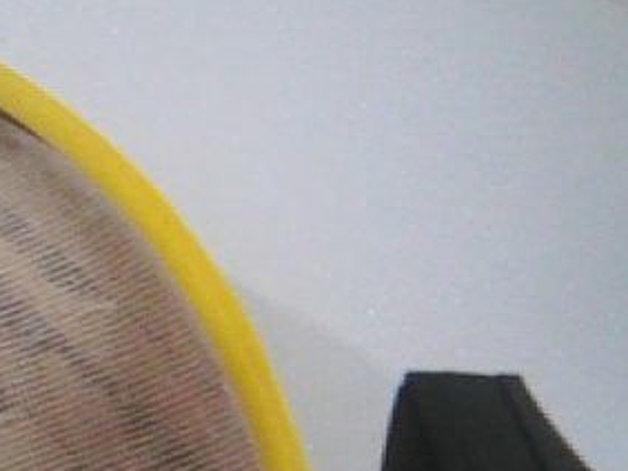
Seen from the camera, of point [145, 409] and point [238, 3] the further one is point [238, 3].
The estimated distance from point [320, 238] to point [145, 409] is 77 millimeters.
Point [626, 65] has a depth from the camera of 315 millimeters.
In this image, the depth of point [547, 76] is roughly 312 millimeters.
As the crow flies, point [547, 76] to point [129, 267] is 136 millimeters.
